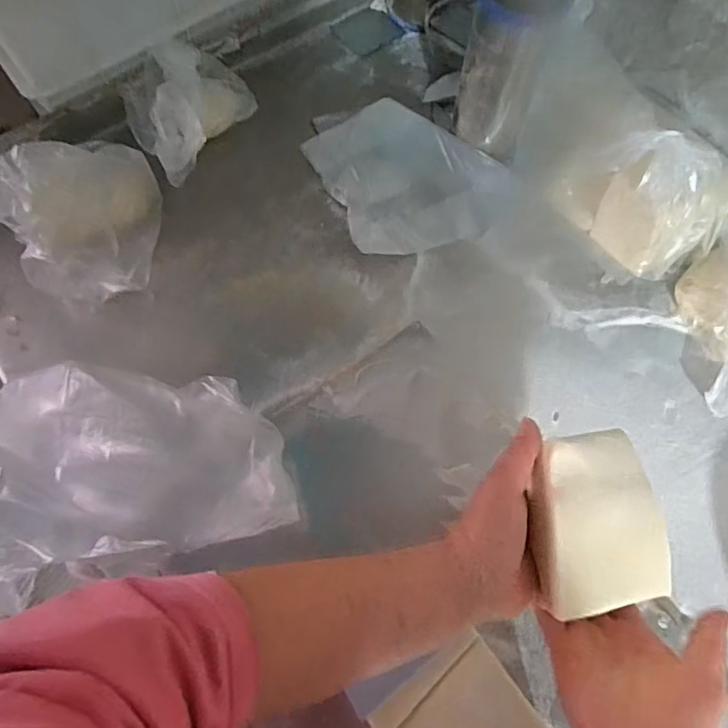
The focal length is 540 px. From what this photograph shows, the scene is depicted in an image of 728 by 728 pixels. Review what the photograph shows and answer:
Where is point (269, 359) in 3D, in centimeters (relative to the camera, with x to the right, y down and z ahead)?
(-10.2, -0.5, 58.7)

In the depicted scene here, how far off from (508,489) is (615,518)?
6.8 centimetres

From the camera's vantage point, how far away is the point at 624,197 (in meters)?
0.607

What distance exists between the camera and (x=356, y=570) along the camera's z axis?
32.6cm

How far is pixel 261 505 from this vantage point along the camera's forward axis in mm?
441

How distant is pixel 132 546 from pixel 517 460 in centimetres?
30.0

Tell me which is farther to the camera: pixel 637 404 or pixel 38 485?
pixel 637 404

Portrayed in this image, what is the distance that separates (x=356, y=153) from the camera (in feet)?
2.260

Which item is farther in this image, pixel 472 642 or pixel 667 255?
pixel 667 255

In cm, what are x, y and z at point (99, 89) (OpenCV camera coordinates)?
(-32.1, -33.3, 66.0)

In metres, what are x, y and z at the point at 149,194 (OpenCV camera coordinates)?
(-0.244, -0.193, 0.620)

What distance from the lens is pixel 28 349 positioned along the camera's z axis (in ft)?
1.965

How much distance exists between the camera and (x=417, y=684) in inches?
16.50

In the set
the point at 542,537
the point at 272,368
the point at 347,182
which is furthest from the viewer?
the point at 347,182

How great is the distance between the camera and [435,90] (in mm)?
749

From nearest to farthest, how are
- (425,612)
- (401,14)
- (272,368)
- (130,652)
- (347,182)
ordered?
1. (130,652)
2. (425,612)
3. (272,368)
4. (347,182)
5. (401,14)

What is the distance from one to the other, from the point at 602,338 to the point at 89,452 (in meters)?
0.529

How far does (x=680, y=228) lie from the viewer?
57.7cm

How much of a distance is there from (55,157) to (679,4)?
0.636 meters

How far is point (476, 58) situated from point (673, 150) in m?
0.221

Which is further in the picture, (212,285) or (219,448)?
(212,285)

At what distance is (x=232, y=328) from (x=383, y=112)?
1.124ft

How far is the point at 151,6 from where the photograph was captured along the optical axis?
2.090 feet
